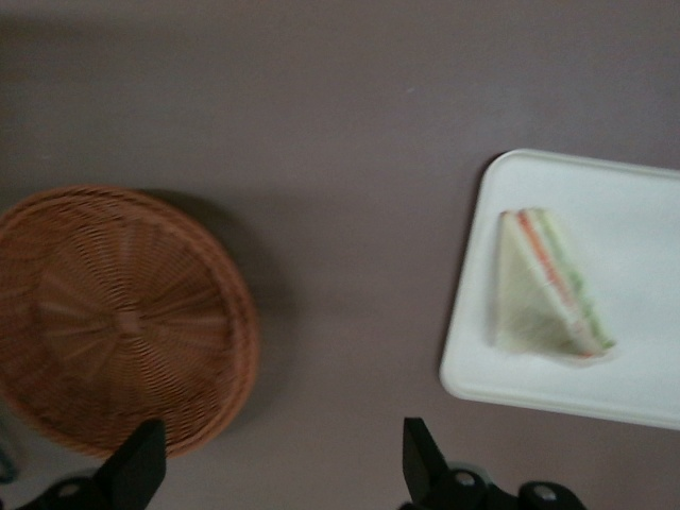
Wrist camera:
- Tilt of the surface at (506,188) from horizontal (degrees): 1
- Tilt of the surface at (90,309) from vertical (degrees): 88
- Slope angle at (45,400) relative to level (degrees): 53
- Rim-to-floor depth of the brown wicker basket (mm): 43
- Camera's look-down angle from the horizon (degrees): 76
